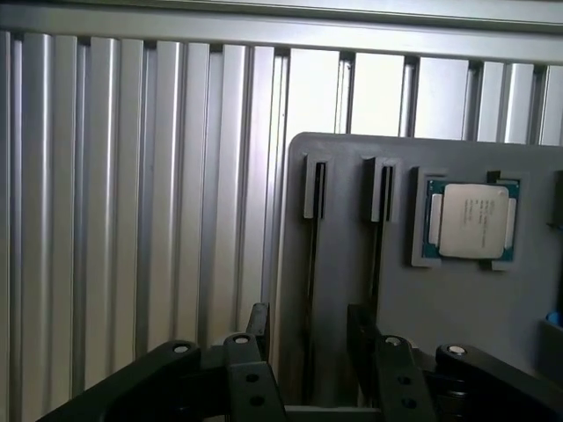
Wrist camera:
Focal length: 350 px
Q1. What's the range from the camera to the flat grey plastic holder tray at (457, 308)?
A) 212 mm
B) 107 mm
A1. A

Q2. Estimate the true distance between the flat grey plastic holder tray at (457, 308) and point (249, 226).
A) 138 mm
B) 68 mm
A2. A

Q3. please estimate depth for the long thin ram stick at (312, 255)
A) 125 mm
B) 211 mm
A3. B

